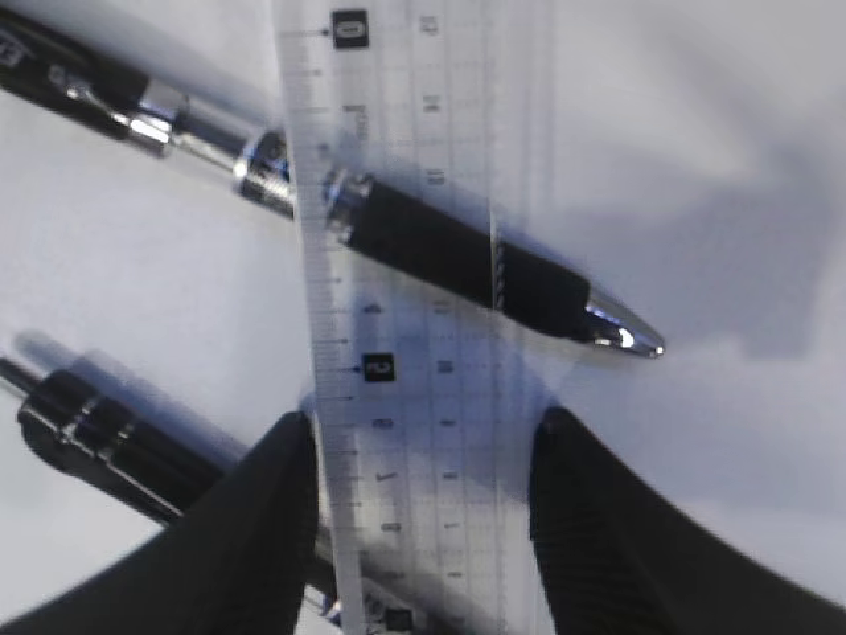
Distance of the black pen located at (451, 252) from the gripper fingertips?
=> The black pen located at (451, 252) is 0.039 m away.
